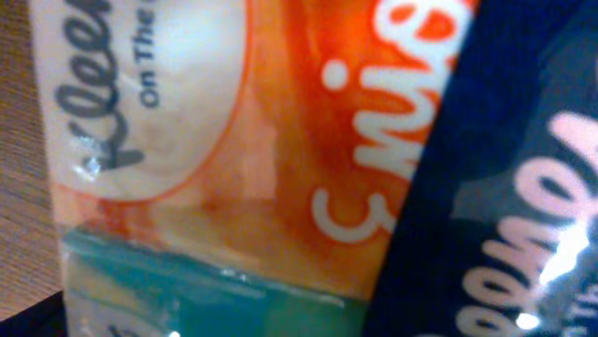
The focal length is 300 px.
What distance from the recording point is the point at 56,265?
11.9 cm

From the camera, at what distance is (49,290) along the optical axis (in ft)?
0.406

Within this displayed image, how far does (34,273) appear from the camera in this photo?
0.401ft

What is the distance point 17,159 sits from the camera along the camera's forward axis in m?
0.107

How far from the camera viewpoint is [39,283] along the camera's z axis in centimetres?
12.3

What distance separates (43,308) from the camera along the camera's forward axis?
0.212 ft

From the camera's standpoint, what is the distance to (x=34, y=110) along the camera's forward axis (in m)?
0.100

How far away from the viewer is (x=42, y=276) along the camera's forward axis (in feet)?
0.400

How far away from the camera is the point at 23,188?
11.0cm

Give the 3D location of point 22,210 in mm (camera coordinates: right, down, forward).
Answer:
(-104, 15, 113)
